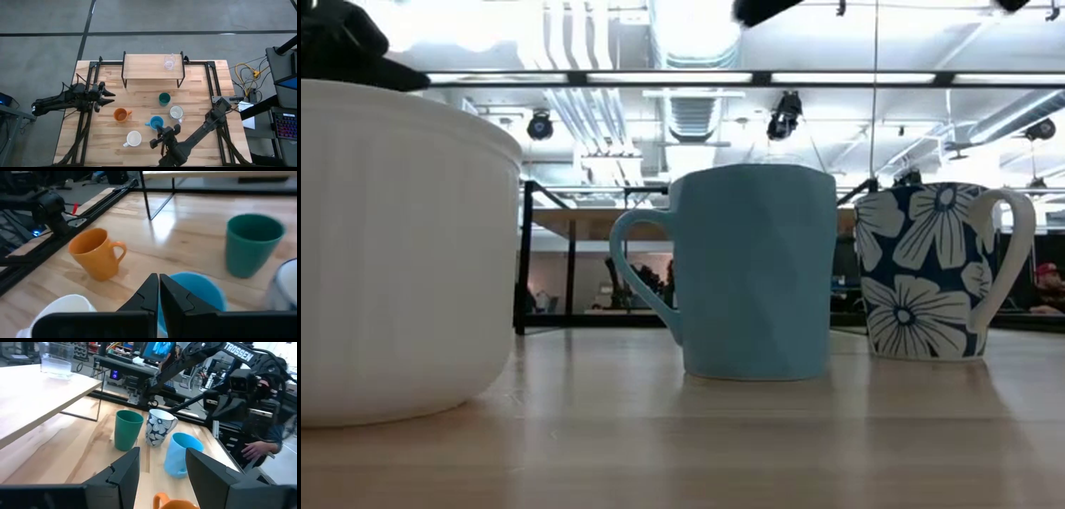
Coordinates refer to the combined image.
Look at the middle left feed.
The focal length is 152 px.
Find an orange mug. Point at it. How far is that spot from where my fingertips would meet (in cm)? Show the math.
Where the fingertips would meet: at (162, 279), depth ≈ 10.9 cm
Orange mug: at (95, 254), depth ≈ 29.0 cm
Forward = object depth - fingertip depth = 29.0 - 10.9 = 18.1 cm
Right of the fingertips ≈ -11.1 cm
Down from the fingertips ≈ -1.6 cm
Straight-line distance = √(forward² + right² + down²) = √(18.1² + (-11.1)² + (-1.6)²) = 21.3 cm
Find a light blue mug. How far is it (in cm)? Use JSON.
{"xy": [199, 292], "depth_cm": 21.2}
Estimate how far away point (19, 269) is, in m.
0.415
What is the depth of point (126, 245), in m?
0.430
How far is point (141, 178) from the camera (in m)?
0.409
